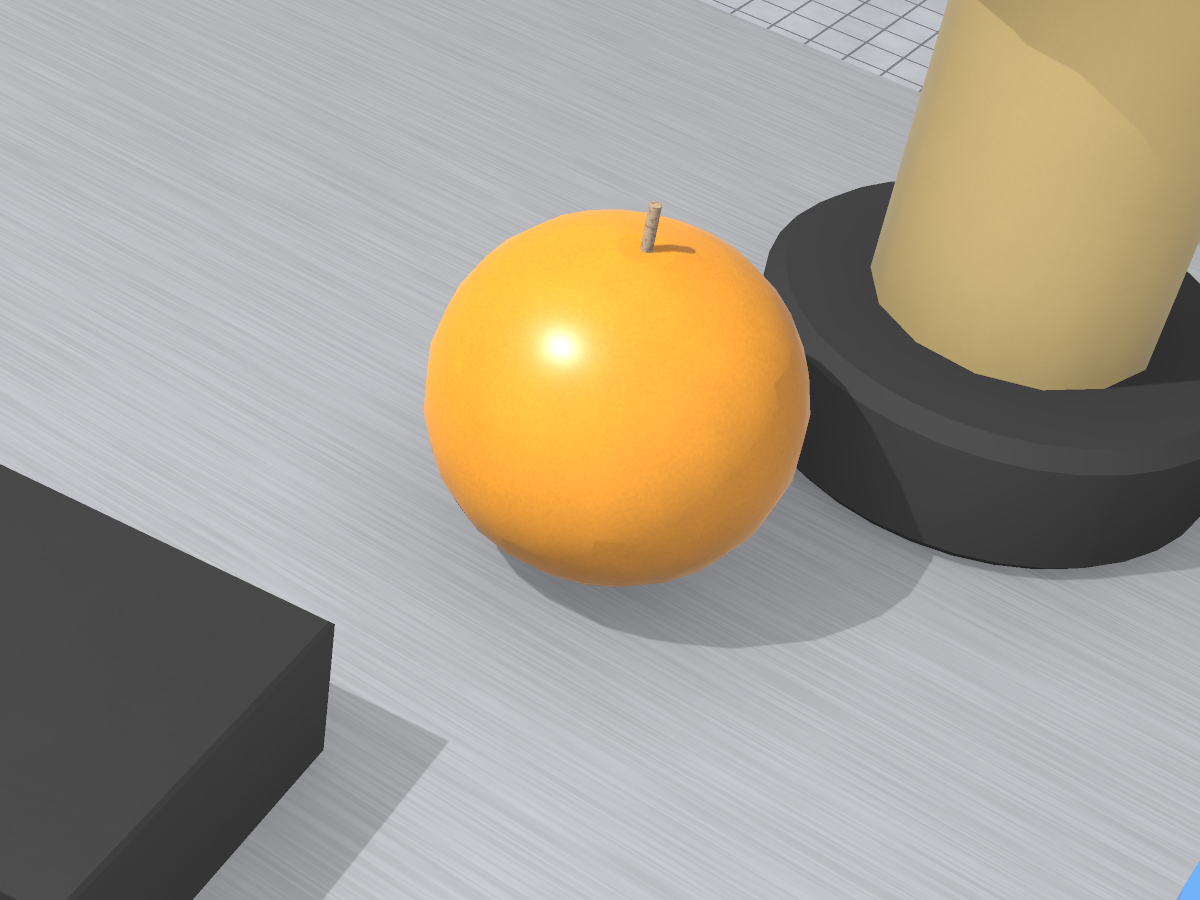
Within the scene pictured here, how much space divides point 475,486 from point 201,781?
0.088 m

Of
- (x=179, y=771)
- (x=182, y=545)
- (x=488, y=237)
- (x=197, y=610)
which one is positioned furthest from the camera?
(x=488, y=237)

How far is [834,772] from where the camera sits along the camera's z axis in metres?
0.362

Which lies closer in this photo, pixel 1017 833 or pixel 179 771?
pixel 179 771

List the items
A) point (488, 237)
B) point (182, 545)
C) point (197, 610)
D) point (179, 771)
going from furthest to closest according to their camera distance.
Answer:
point (488, 237), point (182, 545), point (197, 610), point (179, 771)

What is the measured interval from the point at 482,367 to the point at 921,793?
0.388ft

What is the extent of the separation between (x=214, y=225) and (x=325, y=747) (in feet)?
0.585

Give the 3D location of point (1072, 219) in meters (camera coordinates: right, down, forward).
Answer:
(0.098, -0.048, 0.388)

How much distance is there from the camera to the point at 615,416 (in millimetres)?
345

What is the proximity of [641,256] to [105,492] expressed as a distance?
12.6 centimetres

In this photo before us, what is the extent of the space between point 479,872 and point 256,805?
0.134ft

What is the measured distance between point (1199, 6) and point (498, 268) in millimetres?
144

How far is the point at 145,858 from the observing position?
291mm

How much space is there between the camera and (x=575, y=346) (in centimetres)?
34.8

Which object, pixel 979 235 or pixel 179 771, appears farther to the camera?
pixel 979 235

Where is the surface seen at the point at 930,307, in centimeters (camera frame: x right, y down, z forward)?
(7.3, -3.2, 41.4)

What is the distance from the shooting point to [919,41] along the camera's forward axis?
6.907ft

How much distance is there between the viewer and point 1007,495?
1.319 feet

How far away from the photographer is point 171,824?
11.61 inches

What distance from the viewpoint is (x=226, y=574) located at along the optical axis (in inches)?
12.99

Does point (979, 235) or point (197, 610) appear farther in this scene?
point (979, 235)

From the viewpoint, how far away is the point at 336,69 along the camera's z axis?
55.1 cm

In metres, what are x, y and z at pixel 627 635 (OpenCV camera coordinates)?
(0.006, 0.038, 0.383)
